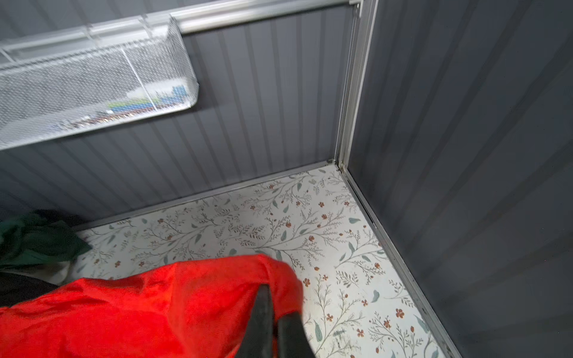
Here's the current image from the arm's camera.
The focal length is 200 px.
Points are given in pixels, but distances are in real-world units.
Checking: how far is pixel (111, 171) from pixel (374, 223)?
Around 79.0 centimeters.
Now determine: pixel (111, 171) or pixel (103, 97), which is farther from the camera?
Pixel (111, 171).
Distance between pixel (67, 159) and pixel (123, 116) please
Around 32.9 centimeters.
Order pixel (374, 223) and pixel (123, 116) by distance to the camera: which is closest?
Pixel (123, 116).
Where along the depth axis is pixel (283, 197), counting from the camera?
Around 64.4 centimeters.
